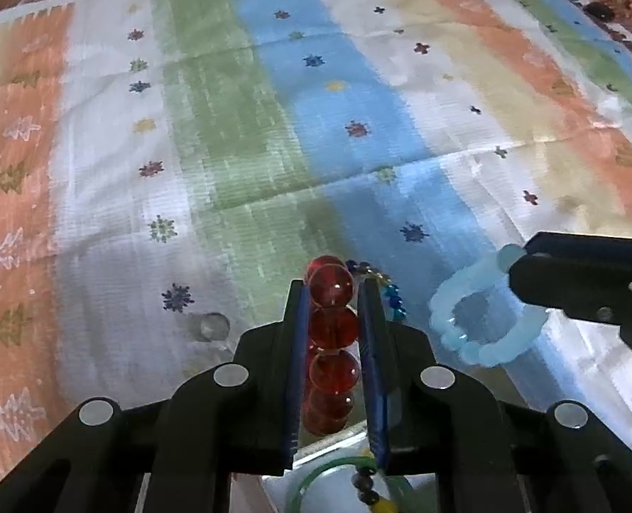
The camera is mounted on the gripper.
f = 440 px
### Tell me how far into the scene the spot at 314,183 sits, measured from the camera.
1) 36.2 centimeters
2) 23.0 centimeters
1

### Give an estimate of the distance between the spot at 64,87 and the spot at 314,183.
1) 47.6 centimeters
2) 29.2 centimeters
2

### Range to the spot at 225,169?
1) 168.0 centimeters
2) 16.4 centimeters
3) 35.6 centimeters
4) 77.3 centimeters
3

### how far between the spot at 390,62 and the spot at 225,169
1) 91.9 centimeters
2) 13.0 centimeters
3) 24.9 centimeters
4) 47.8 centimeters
3

